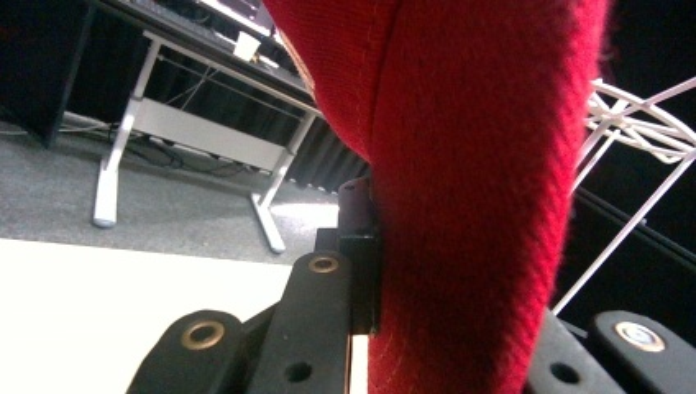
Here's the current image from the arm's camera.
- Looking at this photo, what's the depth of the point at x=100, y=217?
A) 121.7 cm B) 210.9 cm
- A) 121.7 cm
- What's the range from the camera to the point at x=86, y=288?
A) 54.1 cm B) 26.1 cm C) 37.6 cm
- C) 37.6 cm
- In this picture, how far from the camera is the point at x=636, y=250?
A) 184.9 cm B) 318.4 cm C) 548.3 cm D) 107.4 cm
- D) 107.4 cm
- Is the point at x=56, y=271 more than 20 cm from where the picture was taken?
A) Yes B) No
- A) Yes
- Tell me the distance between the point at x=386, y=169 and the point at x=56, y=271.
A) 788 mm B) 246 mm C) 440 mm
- C) 440 mm
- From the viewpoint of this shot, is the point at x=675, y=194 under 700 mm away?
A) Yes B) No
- B) No
